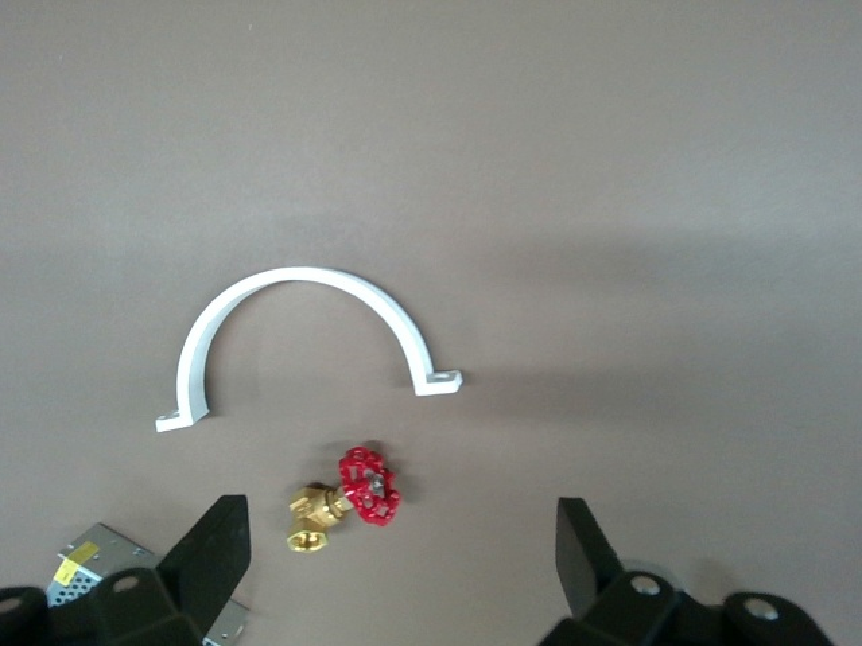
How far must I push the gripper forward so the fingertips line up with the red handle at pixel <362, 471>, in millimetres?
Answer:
around 159 mm
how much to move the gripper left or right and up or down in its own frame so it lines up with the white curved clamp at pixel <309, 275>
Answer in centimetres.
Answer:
left: 7 cm, up: 8 cm
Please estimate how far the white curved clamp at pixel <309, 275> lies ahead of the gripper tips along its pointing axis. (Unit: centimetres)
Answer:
around 17 cm
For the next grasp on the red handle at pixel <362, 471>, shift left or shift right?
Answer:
left
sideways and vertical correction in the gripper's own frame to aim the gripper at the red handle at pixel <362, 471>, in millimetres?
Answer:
left: 35 mm, down: 41 mm
